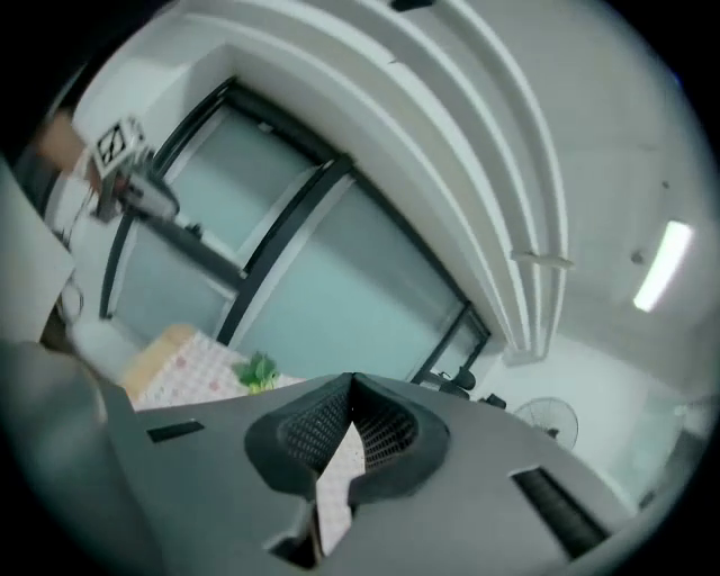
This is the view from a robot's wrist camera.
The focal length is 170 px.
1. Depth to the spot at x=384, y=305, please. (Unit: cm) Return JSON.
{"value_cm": 125}
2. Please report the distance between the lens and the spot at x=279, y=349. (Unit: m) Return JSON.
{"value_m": 1.04}
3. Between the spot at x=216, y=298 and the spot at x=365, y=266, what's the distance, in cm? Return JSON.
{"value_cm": 93}
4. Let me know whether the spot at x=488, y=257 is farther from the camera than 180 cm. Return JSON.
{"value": false}
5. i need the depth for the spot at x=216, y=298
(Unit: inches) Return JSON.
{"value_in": 31}
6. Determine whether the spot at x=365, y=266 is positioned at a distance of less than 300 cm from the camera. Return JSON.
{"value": true}
